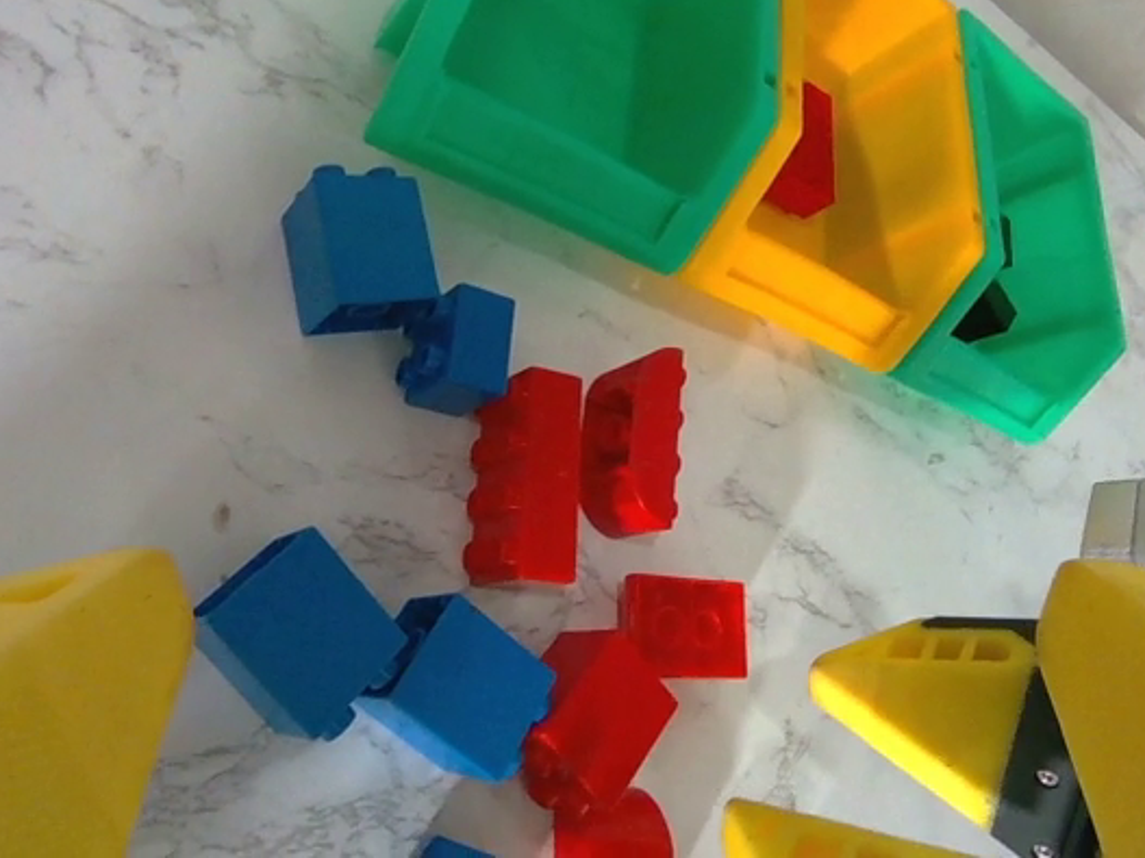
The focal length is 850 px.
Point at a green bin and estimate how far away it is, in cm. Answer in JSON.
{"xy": [581, 33], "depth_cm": 36.1}
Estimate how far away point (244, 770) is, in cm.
21.1
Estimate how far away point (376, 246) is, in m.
0.241
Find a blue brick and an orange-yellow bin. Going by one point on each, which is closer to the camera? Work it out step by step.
Blue brick: pixel (292, 628), depth ≈ 19.9 cm
Orange-yellow bin: pixel (904, 205), depth ≈ 38.5 cm
Depths: 19.9 < 38.5
Closer to the camera: blue brick
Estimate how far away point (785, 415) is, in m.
0.370
